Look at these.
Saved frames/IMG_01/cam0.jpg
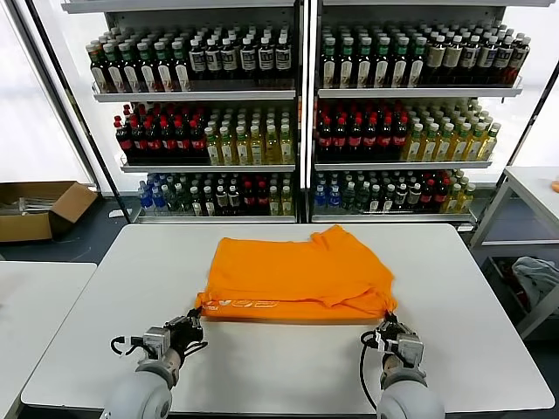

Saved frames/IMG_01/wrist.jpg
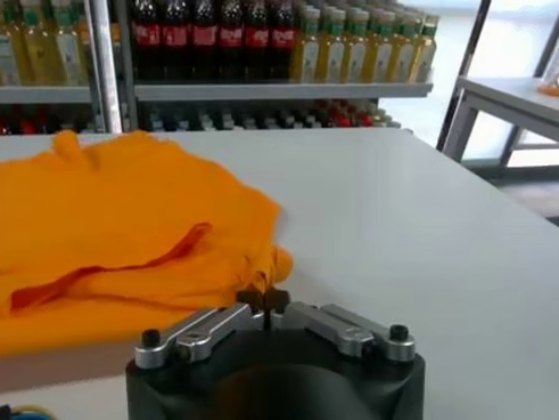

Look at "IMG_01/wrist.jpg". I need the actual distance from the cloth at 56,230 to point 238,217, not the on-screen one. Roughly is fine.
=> 151 millimetres.
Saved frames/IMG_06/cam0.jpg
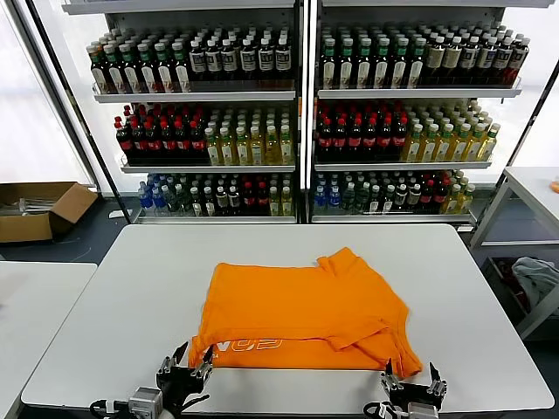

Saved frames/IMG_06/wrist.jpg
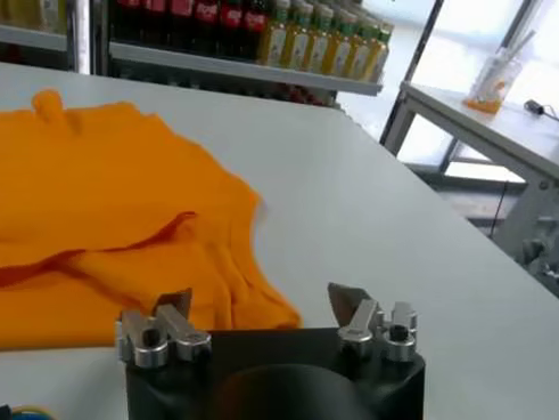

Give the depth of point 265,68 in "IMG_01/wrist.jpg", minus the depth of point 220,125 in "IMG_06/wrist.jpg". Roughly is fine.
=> 522 millimetres.
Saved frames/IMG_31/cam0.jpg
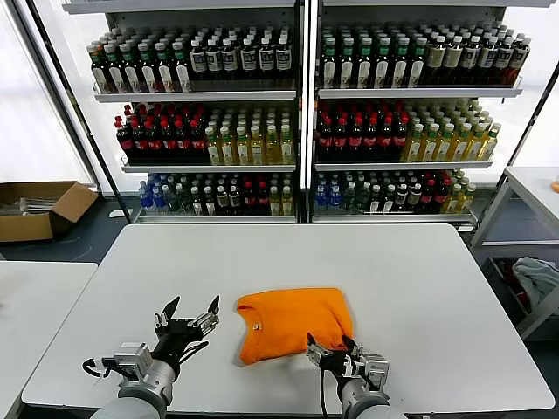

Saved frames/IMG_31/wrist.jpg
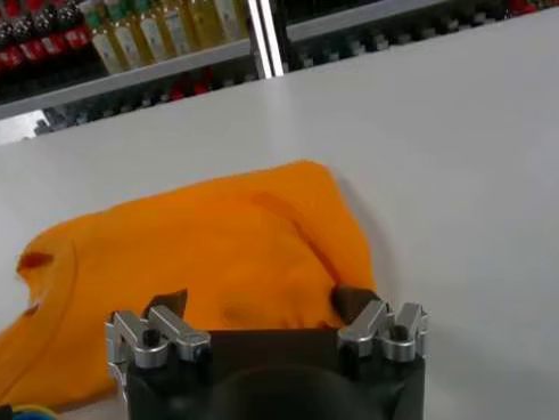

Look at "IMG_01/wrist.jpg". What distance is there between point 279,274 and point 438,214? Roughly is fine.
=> 205 millimetres.
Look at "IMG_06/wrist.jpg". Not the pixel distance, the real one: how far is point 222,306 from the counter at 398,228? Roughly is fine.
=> 241 millimetres.
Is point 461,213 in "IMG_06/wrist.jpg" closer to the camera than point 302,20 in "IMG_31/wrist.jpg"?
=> No.
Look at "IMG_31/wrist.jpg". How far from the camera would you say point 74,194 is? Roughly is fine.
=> 441 millimetres.
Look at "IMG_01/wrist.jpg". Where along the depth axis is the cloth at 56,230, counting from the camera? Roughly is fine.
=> 298 millimetres.
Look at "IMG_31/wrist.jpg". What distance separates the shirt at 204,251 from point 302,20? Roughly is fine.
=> 896 millimetres.
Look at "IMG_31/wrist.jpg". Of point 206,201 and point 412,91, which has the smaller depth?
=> Point 206,201.
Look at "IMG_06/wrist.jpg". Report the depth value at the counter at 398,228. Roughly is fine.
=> 420 millimetres.
